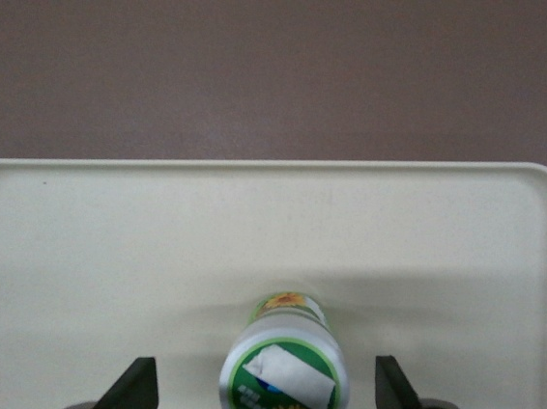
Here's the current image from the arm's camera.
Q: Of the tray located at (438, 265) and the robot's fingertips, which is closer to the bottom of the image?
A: The robot's fingertips are nearer the bottom of the image than the tray located at (438, 265).
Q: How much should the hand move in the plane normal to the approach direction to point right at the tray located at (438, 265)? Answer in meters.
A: The gripper should go 0.102 meters to the right and 0.021 meters up.
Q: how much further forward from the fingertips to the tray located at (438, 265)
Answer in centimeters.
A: The tray located at (438, 265): 8.5 centimeters.
